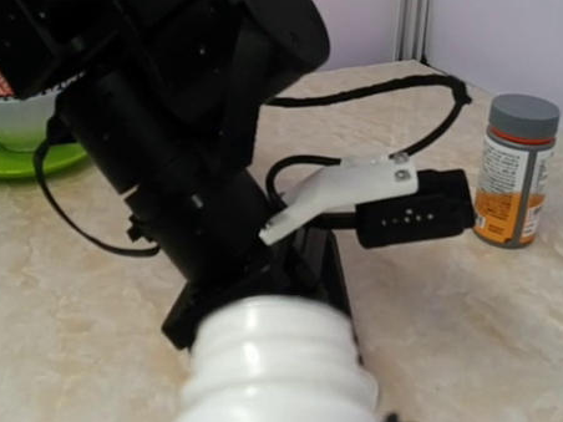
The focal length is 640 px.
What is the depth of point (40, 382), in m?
0.330
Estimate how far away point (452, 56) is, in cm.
91.1
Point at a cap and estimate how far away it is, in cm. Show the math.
Position in the image: (528, 117)
Endpoints: (491, 110), (559, 123)
Span in the image = √((559 − 491)² + (123 − 110)²) = 69 px
Actual span ≈ 4.9 cm
Distance = focal length × actual span ÷ span in the image = 640 × 4.9 ÷ 69 = 45.4 cm
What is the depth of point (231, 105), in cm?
24.6
